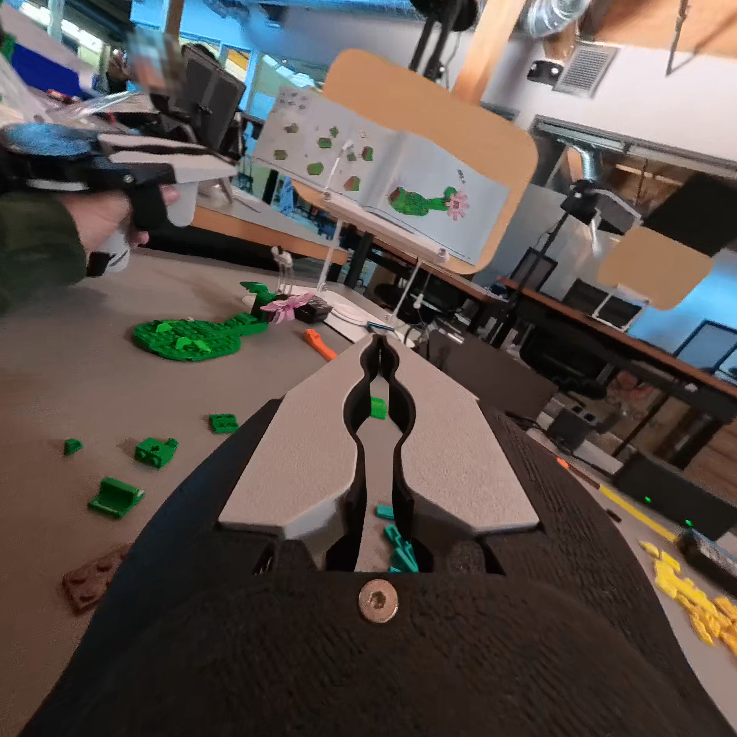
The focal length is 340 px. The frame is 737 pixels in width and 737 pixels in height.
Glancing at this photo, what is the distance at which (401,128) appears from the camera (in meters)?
0.505

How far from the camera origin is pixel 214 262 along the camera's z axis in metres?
0.558

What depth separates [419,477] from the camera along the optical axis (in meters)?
0.074

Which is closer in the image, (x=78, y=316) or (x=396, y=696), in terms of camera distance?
(x=396, y=696)

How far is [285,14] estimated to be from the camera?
192.38 inches

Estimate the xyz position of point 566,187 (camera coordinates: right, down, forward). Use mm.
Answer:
(2361, -2142, 3900)

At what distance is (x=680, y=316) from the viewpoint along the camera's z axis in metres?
2.934

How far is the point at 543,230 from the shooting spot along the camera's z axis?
3.598 m

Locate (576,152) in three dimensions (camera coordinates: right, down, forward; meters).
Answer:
(2.313, -2.397, 3.647)

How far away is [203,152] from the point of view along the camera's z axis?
31.6cm

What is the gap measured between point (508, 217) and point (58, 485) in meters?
0.582

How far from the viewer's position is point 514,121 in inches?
136.44

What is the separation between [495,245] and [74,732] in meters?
0.583

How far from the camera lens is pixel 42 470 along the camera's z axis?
16.9 cm

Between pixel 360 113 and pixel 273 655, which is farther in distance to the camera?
pixel 360 113

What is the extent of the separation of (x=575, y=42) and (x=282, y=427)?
4694 millimetres

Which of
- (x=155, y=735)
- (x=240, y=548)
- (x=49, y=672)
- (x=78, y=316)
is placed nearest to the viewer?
(x=155, y=735)

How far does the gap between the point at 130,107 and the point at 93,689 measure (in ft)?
2.524

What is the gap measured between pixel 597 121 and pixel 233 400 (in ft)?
14.066

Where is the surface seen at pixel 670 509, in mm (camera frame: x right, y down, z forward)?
(383, 179, 413)

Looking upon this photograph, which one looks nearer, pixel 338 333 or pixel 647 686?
pixel 647 686

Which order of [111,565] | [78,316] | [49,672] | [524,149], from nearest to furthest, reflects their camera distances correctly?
[49,672] < [111,565] < [78,316] < [524,149]

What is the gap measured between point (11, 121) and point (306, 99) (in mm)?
353
